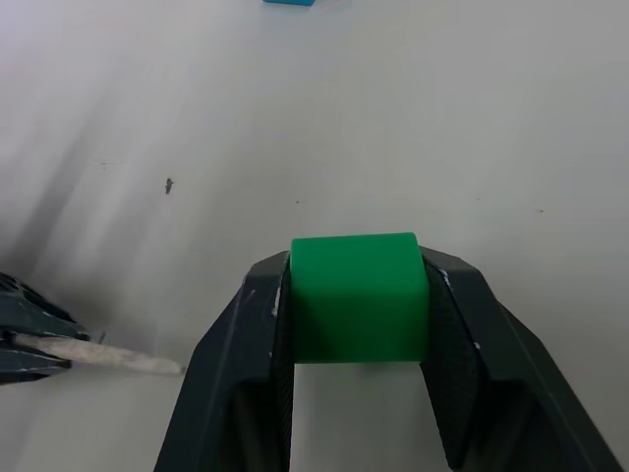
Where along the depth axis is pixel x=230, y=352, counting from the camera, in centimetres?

About 6.1 centimetres.

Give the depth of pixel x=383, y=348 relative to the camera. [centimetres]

About 8.0 centimetres.

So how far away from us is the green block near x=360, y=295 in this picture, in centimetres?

About 7.6 centimetres.

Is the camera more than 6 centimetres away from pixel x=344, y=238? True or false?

True.

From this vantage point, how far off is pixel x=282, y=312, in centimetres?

About 6.9 centimetres.

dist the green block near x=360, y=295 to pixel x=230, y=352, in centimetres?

About 2.8 centimetres.

